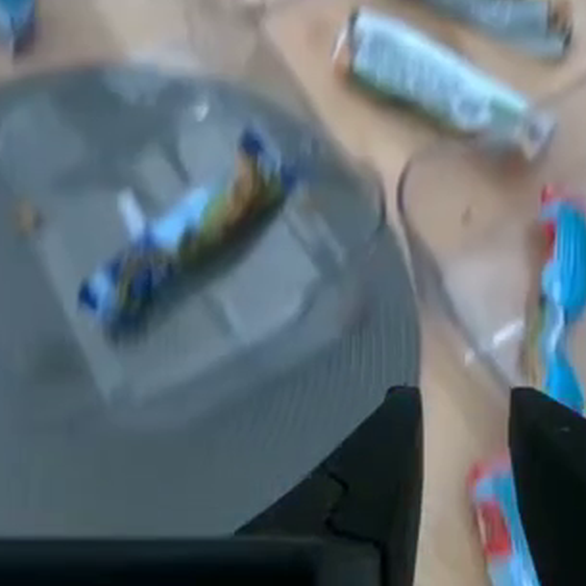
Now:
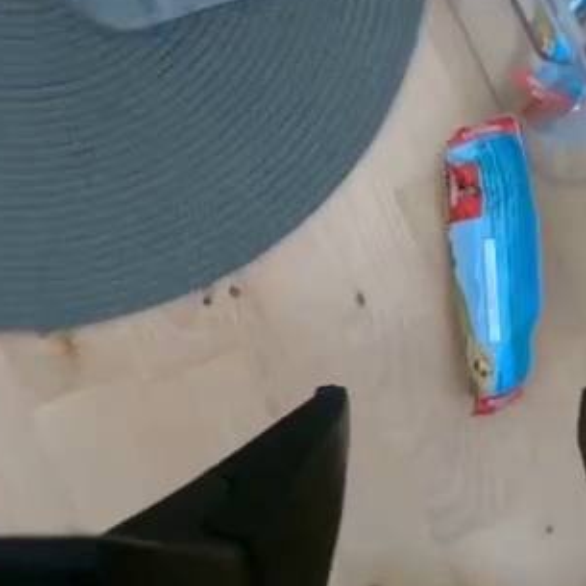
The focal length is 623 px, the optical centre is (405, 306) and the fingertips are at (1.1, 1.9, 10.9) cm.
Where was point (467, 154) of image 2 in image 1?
[486, 490]
